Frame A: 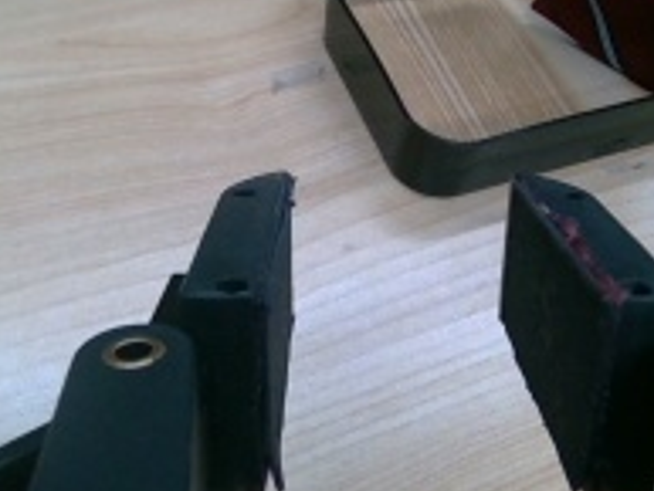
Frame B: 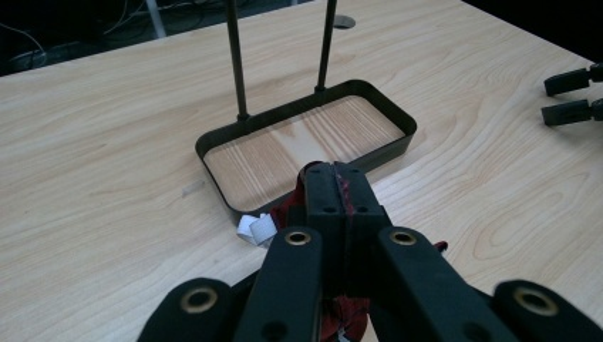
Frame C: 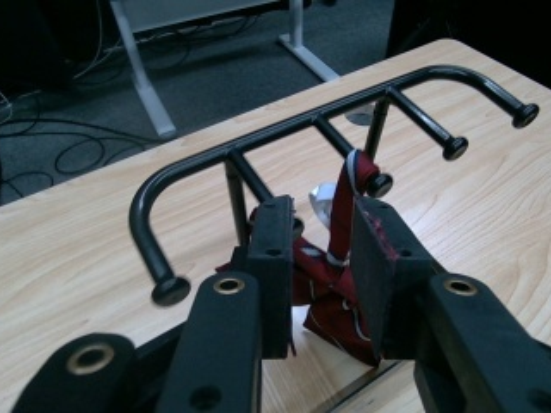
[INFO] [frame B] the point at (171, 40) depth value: 435 mm
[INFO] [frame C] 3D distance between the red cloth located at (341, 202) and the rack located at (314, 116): 43 mm
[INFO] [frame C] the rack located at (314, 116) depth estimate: 176 mm
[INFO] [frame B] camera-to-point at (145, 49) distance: 418 mm
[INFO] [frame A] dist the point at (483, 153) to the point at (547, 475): 96 mm
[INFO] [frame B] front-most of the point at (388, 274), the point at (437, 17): The point at (388, 274)
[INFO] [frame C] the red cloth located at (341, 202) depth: 168 mm
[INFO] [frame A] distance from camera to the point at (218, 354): 77 mm
